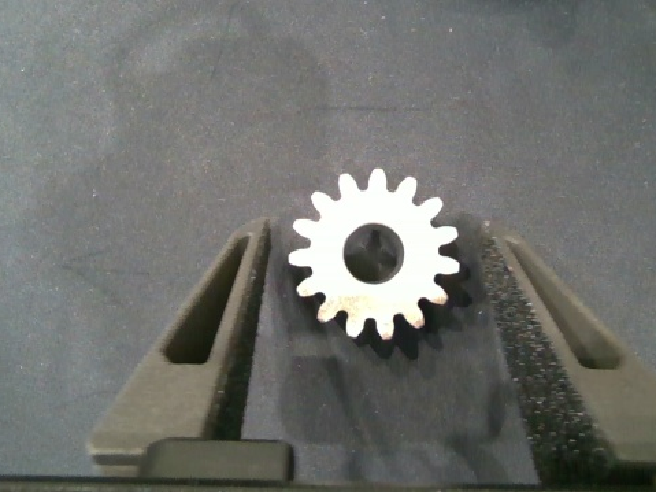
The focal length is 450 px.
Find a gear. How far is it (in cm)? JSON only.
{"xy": [378, 207], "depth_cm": 11.0}
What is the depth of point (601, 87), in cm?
13.5
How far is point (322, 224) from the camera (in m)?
0.110
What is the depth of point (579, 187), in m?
0.134
